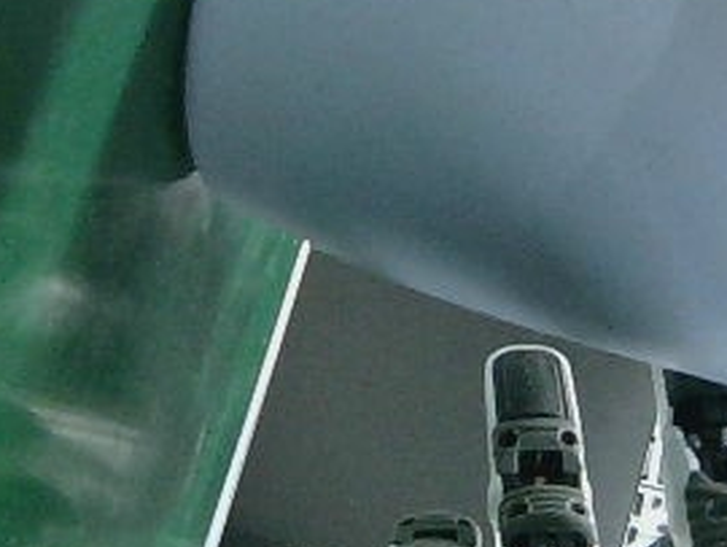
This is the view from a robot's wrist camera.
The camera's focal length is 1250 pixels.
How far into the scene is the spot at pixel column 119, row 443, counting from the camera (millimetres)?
164
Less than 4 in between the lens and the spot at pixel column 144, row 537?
No.
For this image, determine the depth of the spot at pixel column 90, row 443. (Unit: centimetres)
14.8
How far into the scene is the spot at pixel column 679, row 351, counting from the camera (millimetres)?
130
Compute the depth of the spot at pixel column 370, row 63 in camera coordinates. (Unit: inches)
5.0
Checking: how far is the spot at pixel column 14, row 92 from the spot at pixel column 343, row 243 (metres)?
0.057
